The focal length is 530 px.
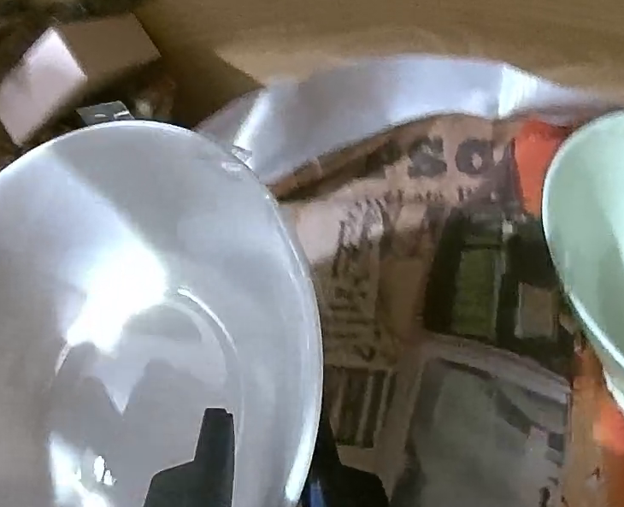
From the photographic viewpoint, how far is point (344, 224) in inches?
9.47

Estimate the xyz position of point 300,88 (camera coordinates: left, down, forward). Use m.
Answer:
(0.005, -0.081, 0.250)

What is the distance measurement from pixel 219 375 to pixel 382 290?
0.09 meters

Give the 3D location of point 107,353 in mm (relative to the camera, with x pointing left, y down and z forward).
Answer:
(68, 33, 163)

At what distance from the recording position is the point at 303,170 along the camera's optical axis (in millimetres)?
262

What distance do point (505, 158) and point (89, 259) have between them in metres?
0.21

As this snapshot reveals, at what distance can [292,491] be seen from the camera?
0.295ft

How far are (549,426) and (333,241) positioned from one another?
0.12 metres

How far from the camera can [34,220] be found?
153 mm

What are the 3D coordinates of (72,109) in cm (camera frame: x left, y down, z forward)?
(12.6, -7.9, 25.3)

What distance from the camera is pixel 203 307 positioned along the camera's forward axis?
0.517 feet

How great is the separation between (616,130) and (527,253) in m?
0.07

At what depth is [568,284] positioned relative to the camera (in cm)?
14.6

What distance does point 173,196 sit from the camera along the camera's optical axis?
0.14 meters

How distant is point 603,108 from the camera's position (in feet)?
0.77

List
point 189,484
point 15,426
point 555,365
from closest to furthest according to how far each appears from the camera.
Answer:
point 189,484, point 15,426, point 555,365

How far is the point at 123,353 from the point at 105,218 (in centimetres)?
4.4

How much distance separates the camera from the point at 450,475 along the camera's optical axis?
0.16 metres

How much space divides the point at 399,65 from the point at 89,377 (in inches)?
8.27

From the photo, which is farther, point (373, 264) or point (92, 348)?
point (373, 264)

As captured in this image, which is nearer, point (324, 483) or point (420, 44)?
point (324, 483)

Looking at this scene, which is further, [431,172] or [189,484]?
[431,172]

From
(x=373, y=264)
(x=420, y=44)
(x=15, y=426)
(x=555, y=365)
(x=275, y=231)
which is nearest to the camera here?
(x=275, y=231)
